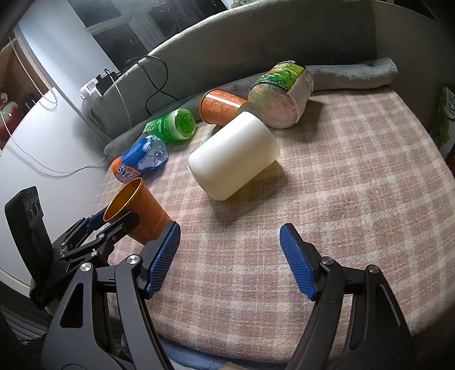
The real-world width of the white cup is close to 6.6 cm.
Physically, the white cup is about 9.4 cm in length.
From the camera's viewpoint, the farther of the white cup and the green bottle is the green bottle.
